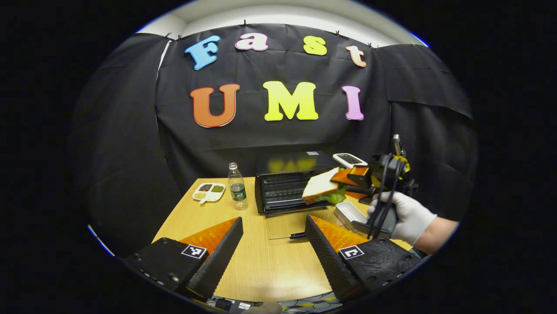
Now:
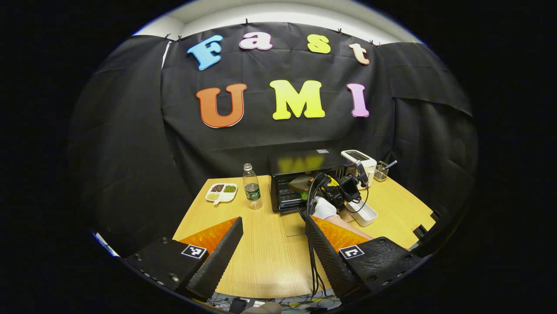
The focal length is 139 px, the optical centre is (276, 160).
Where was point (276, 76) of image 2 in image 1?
[270, 77]
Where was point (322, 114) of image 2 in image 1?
[315, 116]
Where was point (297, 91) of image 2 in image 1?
[291, 93]
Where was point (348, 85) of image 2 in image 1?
[343, 88]
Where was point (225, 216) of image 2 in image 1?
[210, 216]
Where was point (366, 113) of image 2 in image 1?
[361, 116]
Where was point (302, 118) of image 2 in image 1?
[294, 120]
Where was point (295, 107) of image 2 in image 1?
[288, 108]
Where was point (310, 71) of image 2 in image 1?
[305, 72]
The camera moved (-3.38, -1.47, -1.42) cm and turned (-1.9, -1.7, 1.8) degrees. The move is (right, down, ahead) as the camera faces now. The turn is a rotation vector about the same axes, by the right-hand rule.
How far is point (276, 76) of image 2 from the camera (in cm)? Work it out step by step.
Same point in image 1: (270, 77)
Lens distortion: too large to triangulate
Estimated depth ≈ 69.7 cm
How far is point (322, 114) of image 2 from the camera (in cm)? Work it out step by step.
Same point in image 1: (315, 116)
Lens distortion: too large to triangulate
Estimated depth ≈ 81.2 cm
